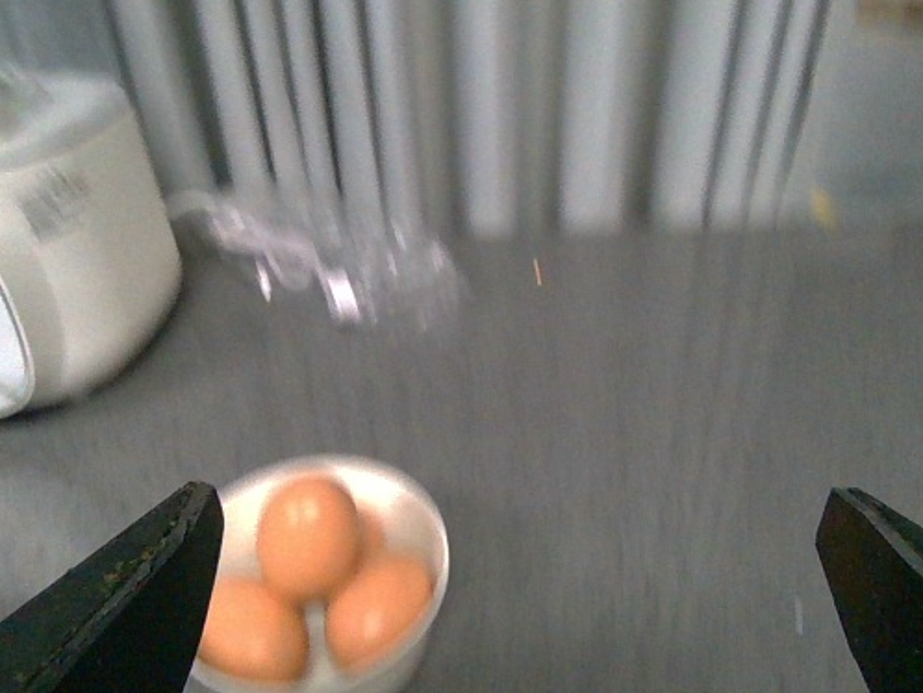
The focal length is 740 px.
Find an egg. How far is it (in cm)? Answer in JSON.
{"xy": [254, 636], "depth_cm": 28.1}
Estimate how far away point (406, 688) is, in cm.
29.4
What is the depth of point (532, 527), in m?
0.351
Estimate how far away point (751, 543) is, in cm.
33.6
